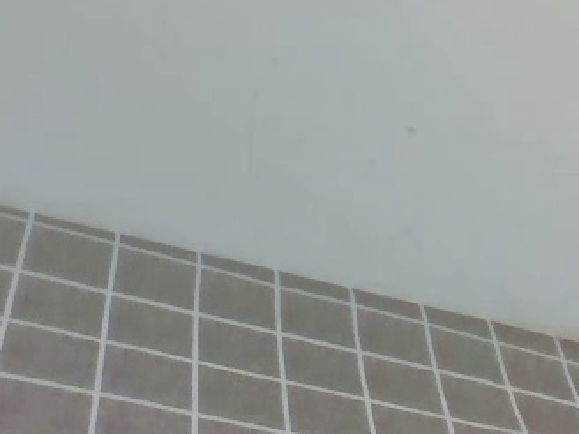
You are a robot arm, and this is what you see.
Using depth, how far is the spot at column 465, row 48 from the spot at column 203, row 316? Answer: 20.1 cm
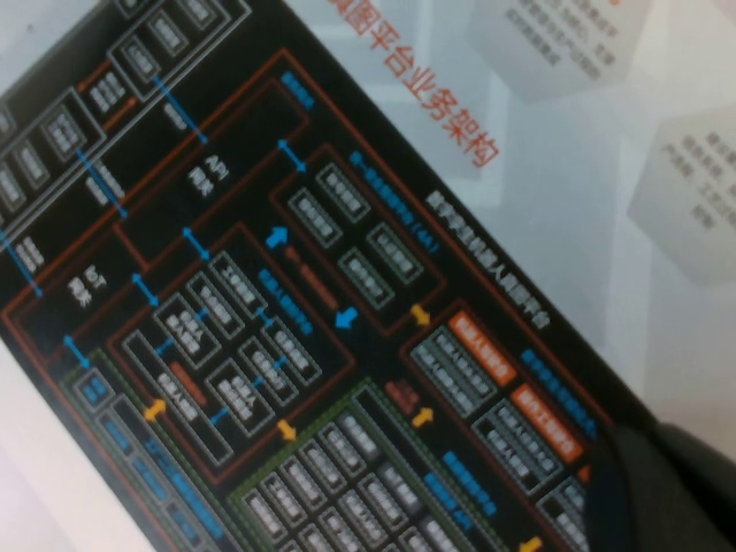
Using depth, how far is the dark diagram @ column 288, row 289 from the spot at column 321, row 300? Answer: 0.8 cm
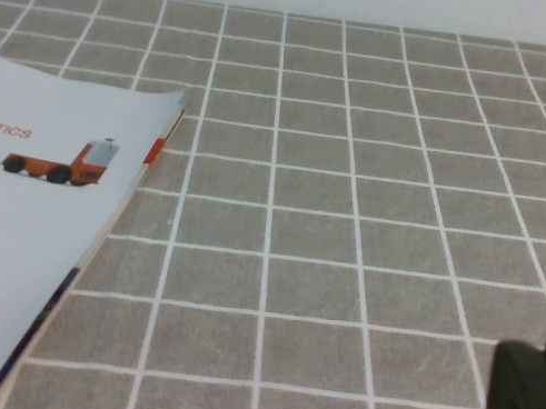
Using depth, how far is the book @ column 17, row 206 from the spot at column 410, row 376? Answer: 20.8 cm
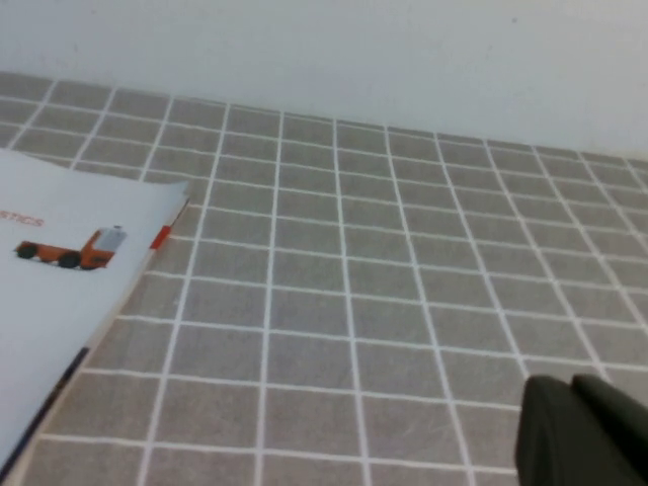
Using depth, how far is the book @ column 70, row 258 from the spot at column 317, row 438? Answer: 18.0 cm
